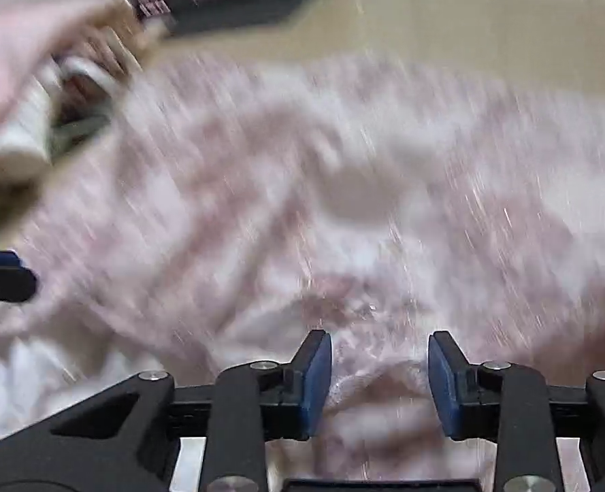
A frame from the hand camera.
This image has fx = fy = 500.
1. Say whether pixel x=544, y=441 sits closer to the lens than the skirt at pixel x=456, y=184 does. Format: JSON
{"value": true}
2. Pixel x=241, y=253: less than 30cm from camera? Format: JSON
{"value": true}
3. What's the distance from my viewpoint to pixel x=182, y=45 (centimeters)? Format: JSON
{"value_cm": 53.5}
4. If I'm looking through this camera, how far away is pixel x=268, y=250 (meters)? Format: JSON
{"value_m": 0.242}
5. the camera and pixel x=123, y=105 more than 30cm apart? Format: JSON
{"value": true}
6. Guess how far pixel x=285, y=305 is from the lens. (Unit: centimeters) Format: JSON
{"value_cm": 21.2}
